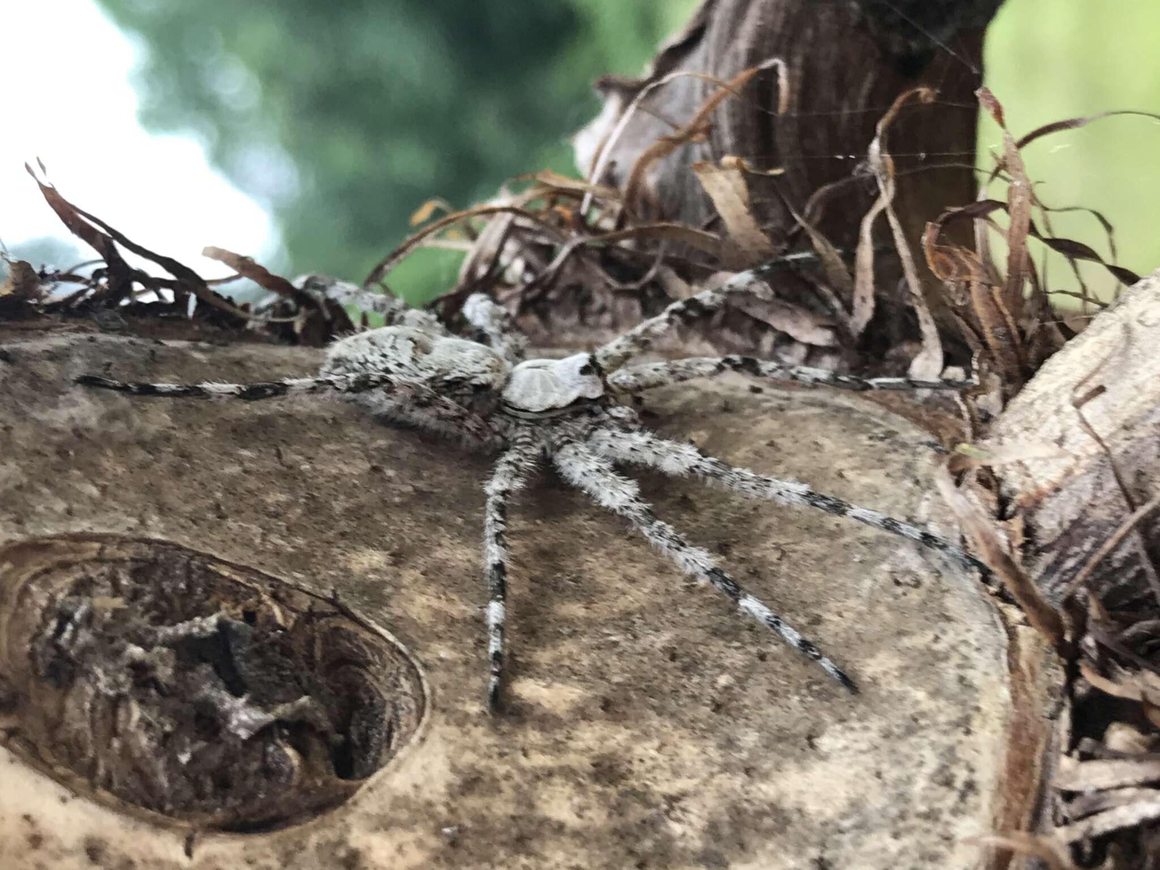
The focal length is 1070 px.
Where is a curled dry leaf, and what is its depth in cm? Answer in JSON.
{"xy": [904, 247], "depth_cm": 8.3}
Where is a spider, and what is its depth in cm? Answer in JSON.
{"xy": [564, 423], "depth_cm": 8.5}
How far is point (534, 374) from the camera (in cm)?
8.8
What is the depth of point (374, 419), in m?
0.080
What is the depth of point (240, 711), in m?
0.059
